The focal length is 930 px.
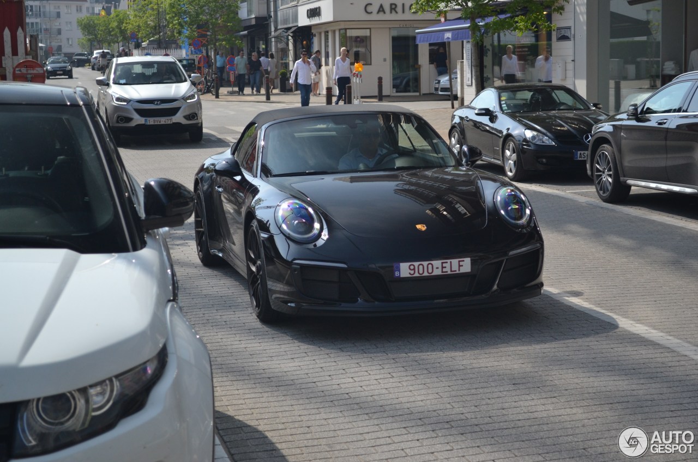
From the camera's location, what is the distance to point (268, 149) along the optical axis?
21.7ft

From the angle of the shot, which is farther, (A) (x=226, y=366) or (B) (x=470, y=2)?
(B) (x=470, y=2)

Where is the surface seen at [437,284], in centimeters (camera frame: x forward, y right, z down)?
(540, 51, 31)

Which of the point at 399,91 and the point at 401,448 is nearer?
the point at 401,448

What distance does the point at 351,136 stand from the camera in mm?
6730

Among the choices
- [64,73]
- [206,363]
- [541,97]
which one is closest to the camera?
[206,363]

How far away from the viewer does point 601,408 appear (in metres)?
4.23

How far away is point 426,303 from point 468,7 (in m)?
16.7

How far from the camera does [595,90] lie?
72.1 feet

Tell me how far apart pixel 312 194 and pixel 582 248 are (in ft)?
11.1

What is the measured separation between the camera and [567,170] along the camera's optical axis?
12.9 m

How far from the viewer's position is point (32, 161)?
3.48m

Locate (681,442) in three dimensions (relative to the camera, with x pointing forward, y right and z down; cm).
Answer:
(382, 137, 87)

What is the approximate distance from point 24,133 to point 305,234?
221 centimetres

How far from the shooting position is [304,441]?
12.9 ft

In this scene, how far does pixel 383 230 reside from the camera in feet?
17.9

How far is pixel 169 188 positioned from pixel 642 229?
22.0 ft

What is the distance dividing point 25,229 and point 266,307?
8.87 ft

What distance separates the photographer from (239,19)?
50.4m

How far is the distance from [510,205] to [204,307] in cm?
218

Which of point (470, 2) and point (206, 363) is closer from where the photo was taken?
point (206, 363)

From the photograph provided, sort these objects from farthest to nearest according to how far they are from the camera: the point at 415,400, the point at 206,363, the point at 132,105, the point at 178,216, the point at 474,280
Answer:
1. the point at 132,105
2. the point at 474,280
3. the point at 415,400
4. the point at 178,216
5. the point at 206,363

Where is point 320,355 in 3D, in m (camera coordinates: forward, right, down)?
(5.21, -0.16, 0.70)
